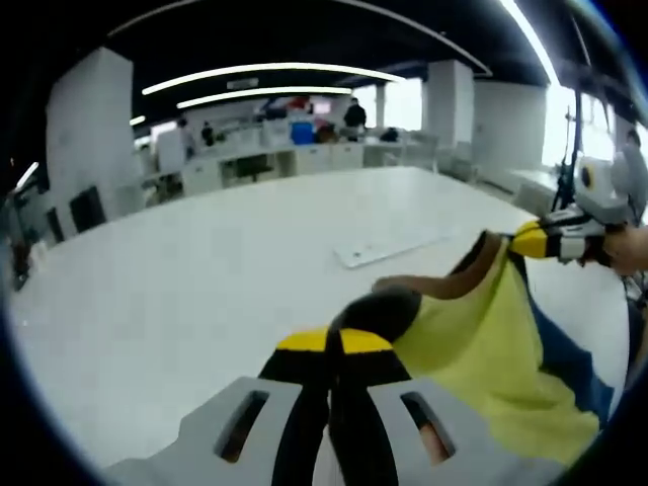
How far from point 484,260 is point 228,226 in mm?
494

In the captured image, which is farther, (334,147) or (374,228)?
(334,147)

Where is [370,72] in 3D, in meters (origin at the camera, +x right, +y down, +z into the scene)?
(1.006, -4.338, 4.446)

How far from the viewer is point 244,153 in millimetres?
1830

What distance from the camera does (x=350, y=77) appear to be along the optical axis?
534.9 centimetres

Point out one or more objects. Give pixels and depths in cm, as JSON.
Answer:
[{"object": "white table", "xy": [203, 273], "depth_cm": 31.1}, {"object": "yellow garment", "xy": [477, 343], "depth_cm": 15.6}, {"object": "white power strip", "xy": [390, 248], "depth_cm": 37.8}]

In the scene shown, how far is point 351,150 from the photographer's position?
2.232 metres

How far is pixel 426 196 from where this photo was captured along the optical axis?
62.8cm

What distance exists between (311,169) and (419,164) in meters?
1.168

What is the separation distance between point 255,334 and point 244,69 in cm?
518.4

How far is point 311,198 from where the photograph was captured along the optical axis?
0.606 m

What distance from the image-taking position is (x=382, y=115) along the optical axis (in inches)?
240.07

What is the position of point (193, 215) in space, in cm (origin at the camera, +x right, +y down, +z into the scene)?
(-40.1, -6.0, 53.0)

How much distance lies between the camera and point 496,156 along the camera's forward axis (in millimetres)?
3463

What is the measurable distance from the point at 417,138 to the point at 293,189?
78.63 inches

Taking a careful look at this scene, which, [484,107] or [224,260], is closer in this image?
[224,260]

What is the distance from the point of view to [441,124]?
135.27 inches

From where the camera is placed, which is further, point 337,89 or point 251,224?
point 337,89
